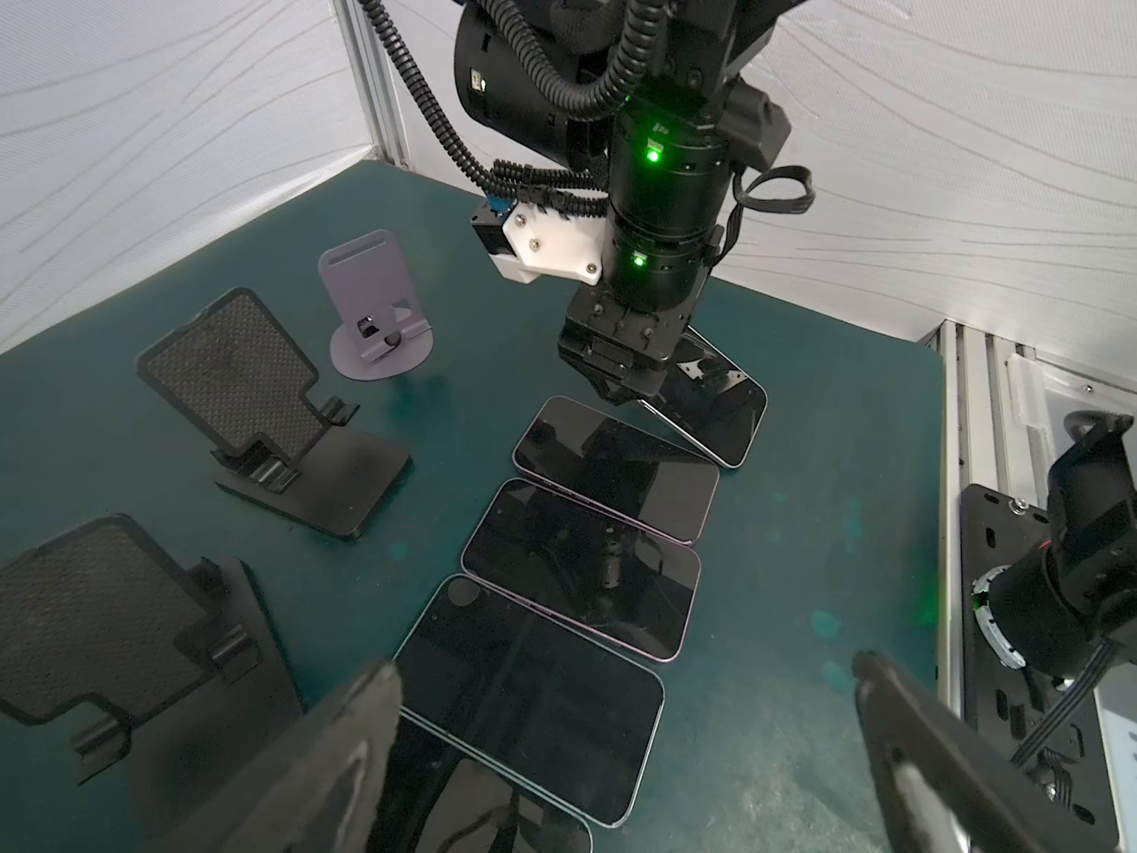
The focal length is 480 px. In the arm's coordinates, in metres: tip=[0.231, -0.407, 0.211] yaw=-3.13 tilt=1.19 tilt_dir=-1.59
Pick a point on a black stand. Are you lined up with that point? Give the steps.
Black stand: pixel (268, 414)
Where the gripper would land, going straight down: (589, 793)
Error right in the image ≈ -0.201 m
Error up in the image ≈ 0.165 m
Image right, in the arm's axes = (cos(yaw), sin(yaw)) = (cos(-3.13), sin(-3.13)) = (-1.000, -0.012)
Image up, in the arm's axes = (-sin(yaw), cos(yaw)) = (0.012, -1.000)
Move = error right × image right + error up × image up = -0.201 × (-1.000, -0.012) + 0.165 × (0.012, -1.000) = (0.203, -0.163) m
Target = tip + move = (0.231, -0.407) + (0.203, -0.163) = (0.434, -0.570) m
Distance to move = √(0.203² + (-0.163)²) = 0.260 m
Lined up (within 0.02 m)? 0.260 ≥ 0.02, so no
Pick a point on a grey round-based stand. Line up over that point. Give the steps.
Grey round-based stand: pixel (376, 318)
Where the gripper would land, going straight down: (589, 793)
Error right in the image ≈ -0.178 m
Error up in the image ≈ 0.274 m
Image right, in the arm's axes = (cos(yaw), sin(yaw)) = (cos(-3.13), sin(-3.13)) = (-1.000, -0.012)
Image up, in the arm's axes = (-sin(yaw), cos(yaw)) = (0.012, -1.000)
Move = error right × image right + error up × image up = -0.178 × (-1.000, -0.012) + 0.274 × (0.012, -1.000) = (0.181, -0.272) m
Target = tip + move = (0.231, -0.407) + (0.181, -0.272) = (0.412, -0.679) m
Distance to move = √(0.181² + (-0.272)²) = 0.327 m
Already lined up (within 0.02 m)? 0.327 ≥ 0.02, so no
